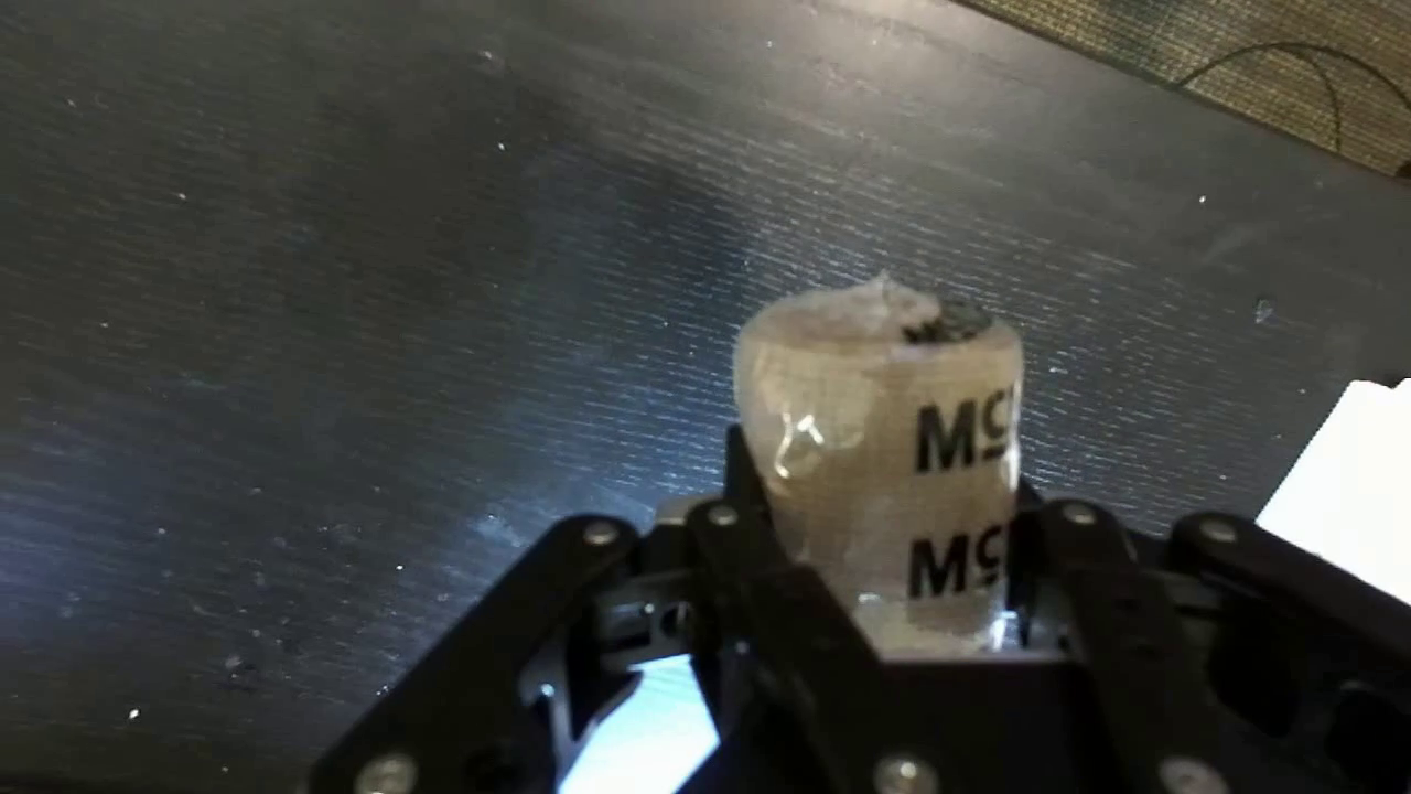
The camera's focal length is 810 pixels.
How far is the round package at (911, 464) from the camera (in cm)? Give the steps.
True size ≈ 4.6 cm
Edges: (752, 459), (1019, 469)
Apparent size = √((1019 − 752)² + (469 − 459)²) = 267 px
Distance = focal length × true size ÷ apparent size = 810 × 4.6 ÷ 267 = 14.0 cm
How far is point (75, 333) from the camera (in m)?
0.257
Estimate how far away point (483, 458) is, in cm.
29.2
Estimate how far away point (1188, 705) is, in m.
0.078
